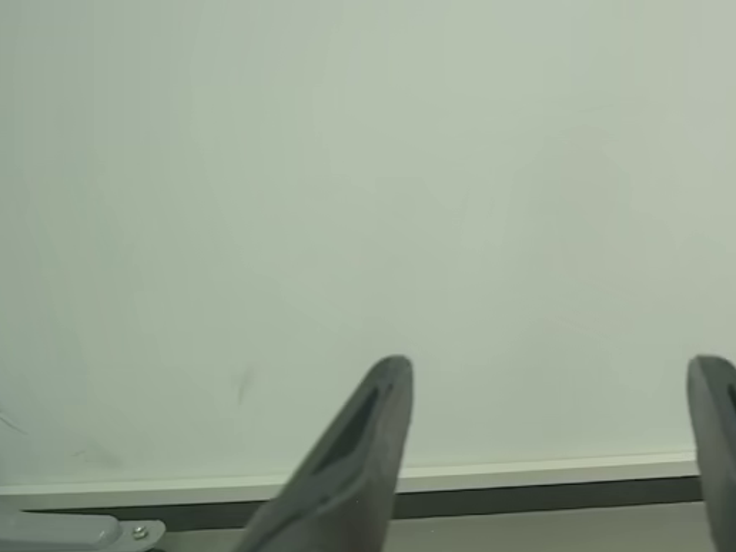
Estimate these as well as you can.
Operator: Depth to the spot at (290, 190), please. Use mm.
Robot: ~676 millimetres.
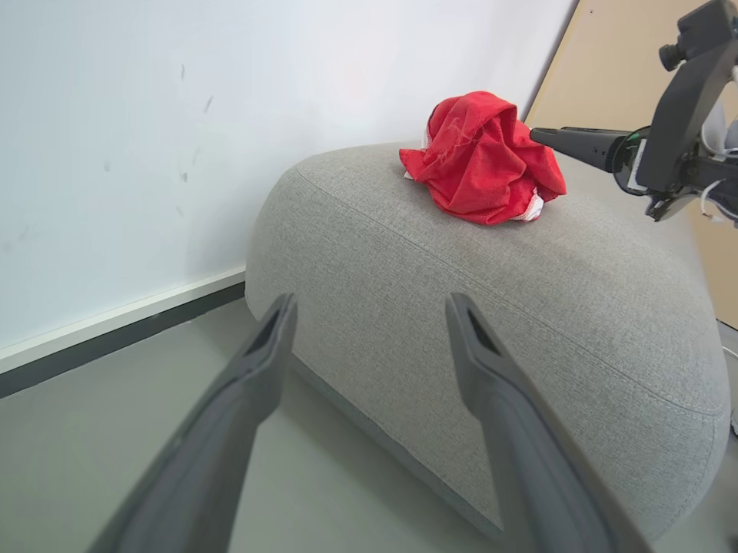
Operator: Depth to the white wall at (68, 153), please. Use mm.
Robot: ~380 millimetres.
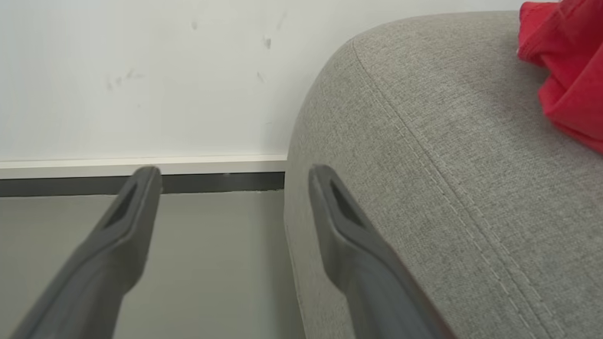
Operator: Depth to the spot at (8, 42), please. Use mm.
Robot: ~395 millimetres.
